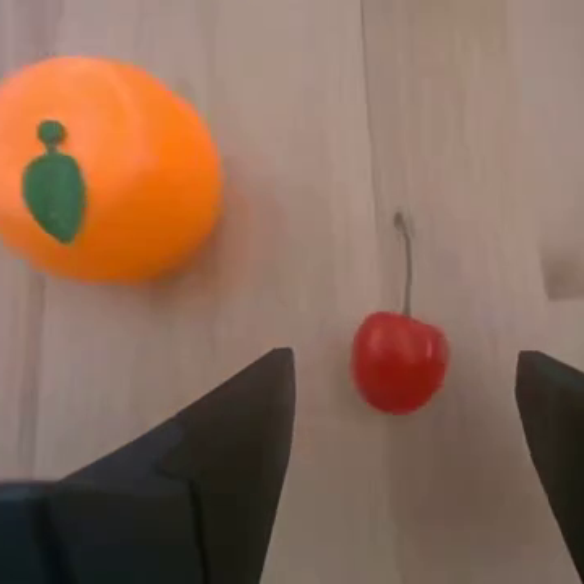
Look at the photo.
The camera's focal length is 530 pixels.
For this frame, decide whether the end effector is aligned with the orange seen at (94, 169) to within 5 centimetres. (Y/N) N
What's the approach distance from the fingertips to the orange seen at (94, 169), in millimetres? About 13 millimetres
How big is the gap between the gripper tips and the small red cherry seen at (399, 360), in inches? About 0.7 inches
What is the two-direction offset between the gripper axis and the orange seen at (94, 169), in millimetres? Left by 66 millimetres and up by 41 millimetres
